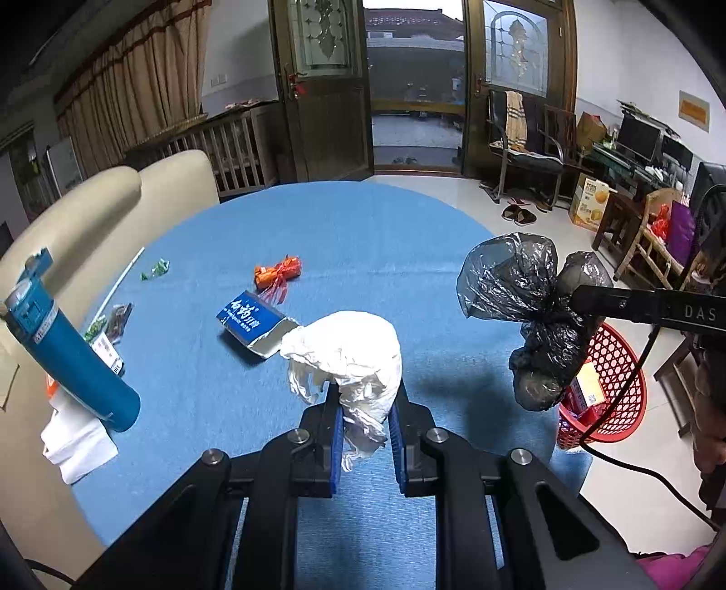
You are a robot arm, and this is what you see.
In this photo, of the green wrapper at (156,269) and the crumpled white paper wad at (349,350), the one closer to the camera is the crumpled white paper wad.
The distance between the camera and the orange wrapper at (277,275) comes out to 365 mm.
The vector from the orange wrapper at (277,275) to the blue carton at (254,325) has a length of 108 mm.
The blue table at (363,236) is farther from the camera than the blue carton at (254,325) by 199 mm.
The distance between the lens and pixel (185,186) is 750 mm.
